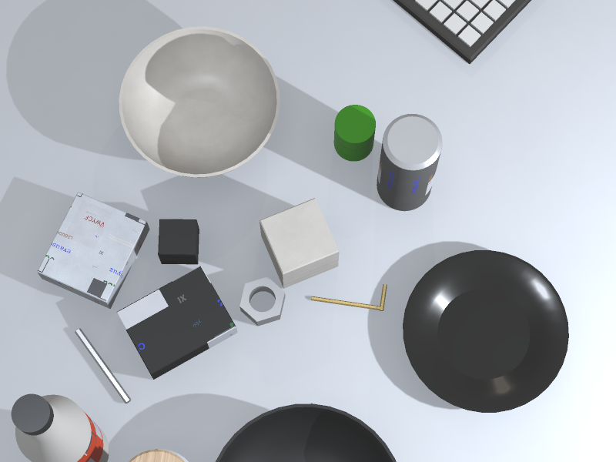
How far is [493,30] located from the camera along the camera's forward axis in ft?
4.762

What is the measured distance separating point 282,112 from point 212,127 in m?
0.071

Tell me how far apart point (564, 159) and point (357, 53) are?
0.230m

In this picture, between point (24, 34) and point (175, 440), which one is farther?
point (24, 34)

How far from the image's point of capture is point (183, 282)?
1368 mm

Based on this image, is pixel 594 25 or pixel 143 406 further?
pixel 594 25

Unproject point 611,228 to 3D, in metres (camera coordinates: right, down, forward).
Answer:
(0.293, -0.003, 1.410)

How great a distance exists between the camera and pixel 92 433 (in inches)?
49.04

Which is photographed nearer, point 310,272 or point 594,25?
point 310,272

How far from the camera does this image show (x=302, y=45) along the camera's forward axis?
146.3 centimetres

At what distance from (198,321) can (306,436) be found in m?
0.147

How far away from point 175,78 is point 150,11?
0.082m

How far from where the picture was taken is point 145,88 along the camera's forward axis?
4.686 feet

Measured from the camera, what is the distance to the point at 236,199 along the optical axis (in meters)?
1.419

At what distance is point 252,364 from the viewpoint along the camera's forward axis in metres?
1.374

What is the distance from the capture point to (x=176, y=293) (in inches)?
53.73

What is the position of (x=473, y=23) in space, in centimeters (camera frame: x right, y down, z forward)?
(16.4, -20.6, 145.0)
